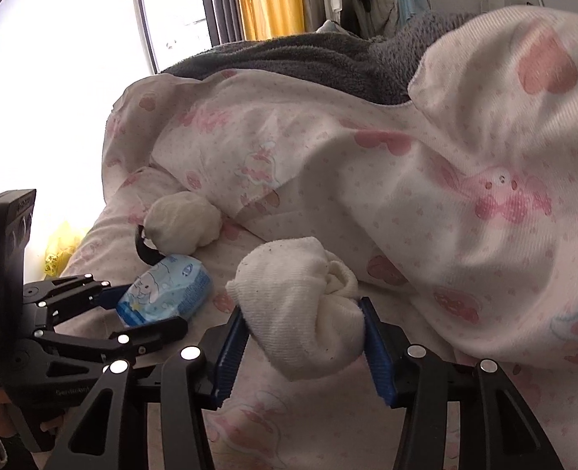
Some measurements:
How far into the scene is the spot at 416,57, counting from the camera?
Answer:
approximately 134 millimetres
Quick sanity check: the spot at 468,252 more than 60 millimetres out from the camera? Answer yes or no.
Answer:
yes
Is the spot at 117,94 nearer the camera than the spot at 239,423, or is it the reverse?
Answer:
the spot at 239,423
Is the spot at 184,214 farther from the camera than the spot at 296,376, or is it the other way around?
Answer:
the spot at 184,214
What's the z-distance of the spot at 321,120 from the camera?
Answer:
approximately 179 millimetres
Please compute the straight-line distance between the spot at 117,94 and the spot at 296,376.
Answer:
approximately 2055 millimetres
